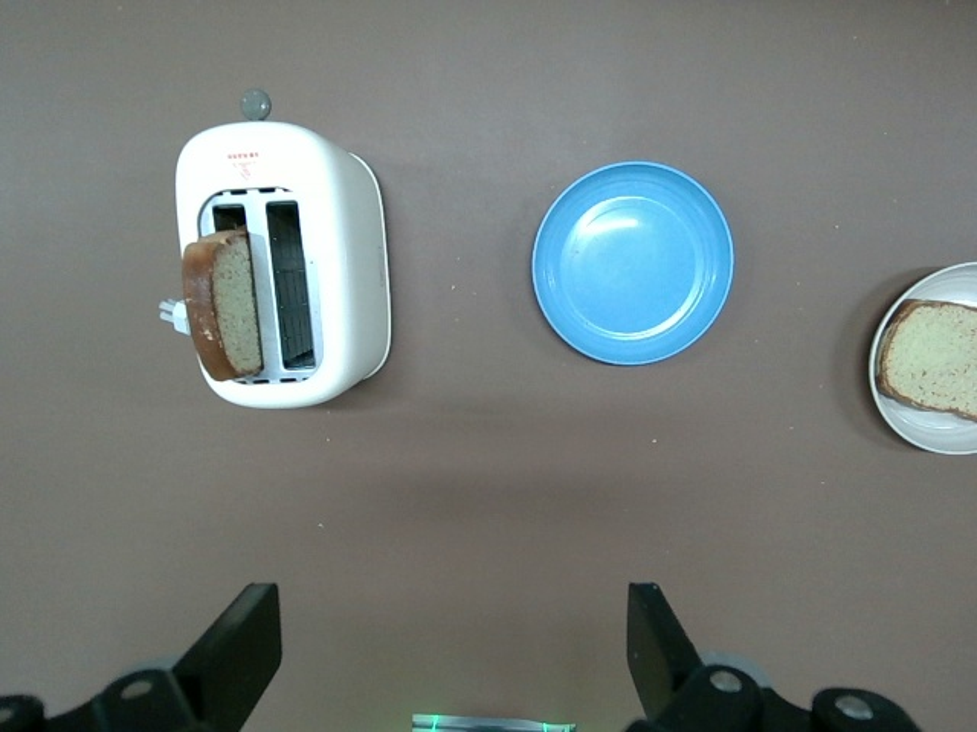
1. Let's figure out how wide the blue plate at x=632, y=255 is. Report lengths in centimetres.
approx. 20 centimetres
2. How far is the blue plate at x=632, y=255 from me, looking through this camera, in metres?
approx. 0.60 metres
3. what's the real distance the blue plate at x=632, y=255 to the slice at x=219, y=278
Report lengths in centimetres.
approx. 38 centimetres
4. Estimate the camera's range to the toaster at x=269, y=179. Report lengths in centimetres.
approx. 44 centimetres
